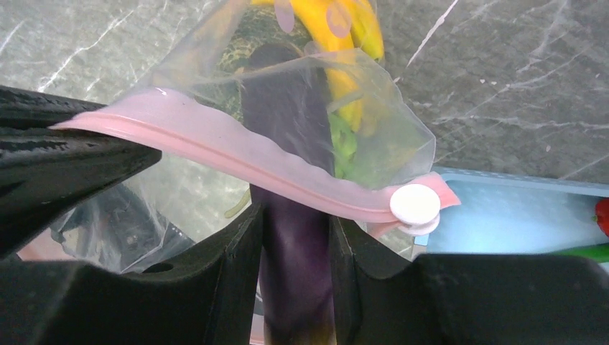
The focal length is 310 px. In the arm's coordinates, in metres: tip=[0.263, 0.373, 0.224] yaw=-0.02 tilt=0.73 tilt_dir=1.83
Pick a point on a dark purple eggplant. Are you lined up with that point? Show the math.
Dark purple eggplant: pixel (299, 302)
Spot straight below the gripper: (298, 210)
Gap right in the picture ≈ 0.005 m
Gap up in the picture ≈ -0.037 m
Picture right, in the arm's axes = (cos(yaw), sin(yaw)) = (cos(-0.02), sin(-0.02)) = (1.000, -0.020)
Picture up, in the arm's axes = (-sin(yaw), cos(yaw)) = (0.020, 1.000)
Move = gap right × picture right + gap up × picture up = 0.005 × (1.000, -0.020) + (-0.037) × (0.020, 1.000) = (0.004, -0.037) m
Target = tip + move = (0.263, 0.373) + (0.004, -0.037) = (0.267, 0.336) m
Distance to move = √(0.004² + (-0.037)²) = 0.037 m
Lined up (within 0.02 m)? 0.037 ≥ 0.02, so no
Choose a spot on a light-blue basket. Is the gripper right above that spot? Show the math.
Light-blue basket: pixel (523, 215)
Spot straight below the gripper: (298, 210)
Gap right in the picture ≈ 0.179 m
Gap up in the picture ≈ -0.056 m
Picture right, in the arm's axes = (cos(yaw), sin(yaw)) = (cos(-0.02), sin(-0.02)) = (1.000, -0.020)
Picture up, in the arm's axes = (-sin(yaw), cos(yaw)) = (0.020, 1.000)
Move = gap right × picture right + gap up × picture up = 0.179 × (1.000, -0.020) + (-0.056) × (0.020, 1.000) = (0.178, -0.060) m
Target = tip + move = (0.263, 0.373) + (0.178, -0.060) = (0.441, 0.313) m
Distance to move = √(0.178² + (-0.060)²) = 0.188 m
Lined up (within 0.02 m)? 0.188 ≥ 0.02, so no
